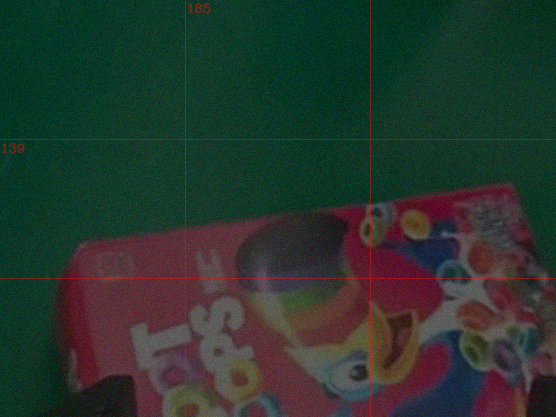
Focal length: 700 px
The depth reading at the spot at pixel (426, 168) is 24.8 cm.
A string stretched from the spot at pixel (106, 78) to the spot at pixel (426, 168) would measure 11.2 cm.
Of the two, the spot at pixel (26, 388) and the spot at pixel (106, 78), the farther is the spot at pixel (106, 78).
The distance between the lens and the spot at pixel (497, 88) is 27.7 cm.
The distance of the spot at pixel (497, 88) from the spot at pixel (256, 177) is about 11.2 cm.
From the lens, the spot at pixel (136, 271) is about 15.5 cm away.
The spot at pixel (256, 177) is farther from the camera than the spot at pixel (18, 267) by 3.6 cm.
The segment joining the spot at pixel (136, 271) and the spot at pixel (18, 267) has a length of 5.2 cm.
